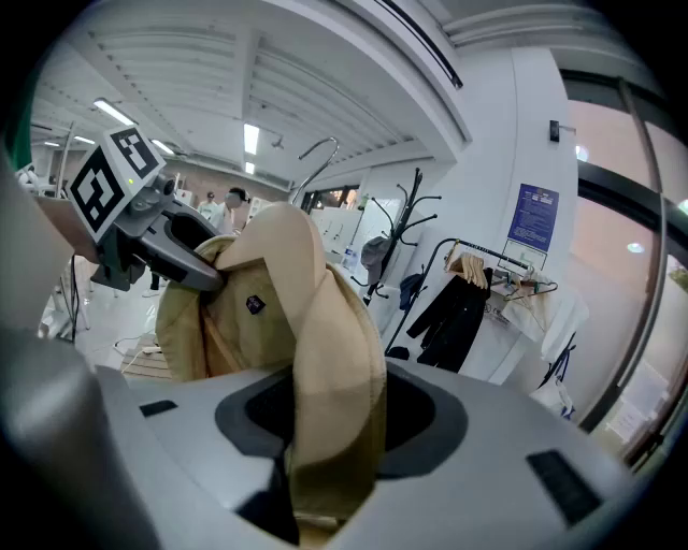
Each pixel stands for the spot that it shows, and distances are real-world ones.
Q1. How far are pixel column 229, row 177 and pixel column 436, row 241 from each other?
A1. It comes to 5.38 meters.

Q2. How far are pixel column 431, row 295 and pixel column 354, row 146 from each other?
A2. It comes to 2.32 meters.

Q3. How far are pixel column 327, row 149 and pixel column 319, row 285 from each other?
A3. It comes to 3.06 meters.

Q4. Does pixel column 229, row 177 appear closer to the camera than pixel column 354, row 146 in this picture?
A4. nope

